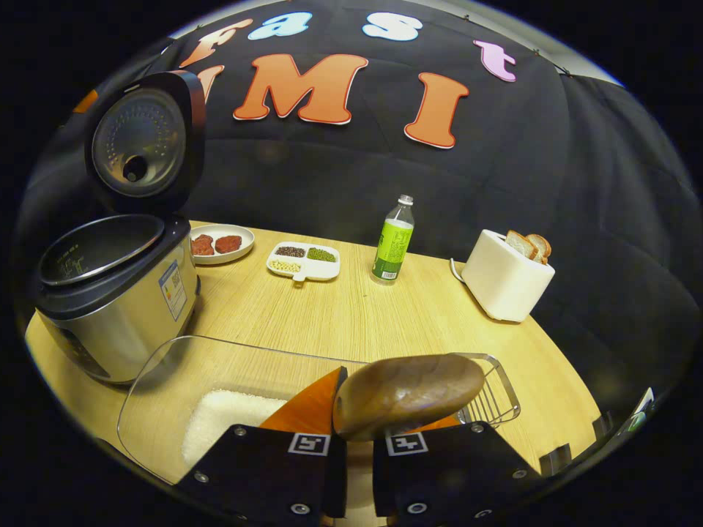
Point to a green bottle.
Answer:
column 391, row 245
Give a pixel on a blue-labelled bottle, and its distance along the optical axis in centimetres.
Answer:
I can't find the blue-labelled bottle in this picture.
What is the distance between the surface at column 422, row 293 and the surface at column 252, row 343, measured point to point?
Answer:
35.8 cm
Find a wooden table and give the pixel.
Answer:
column 360, row 322
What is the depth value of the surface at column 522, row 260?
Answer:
35.7 cm
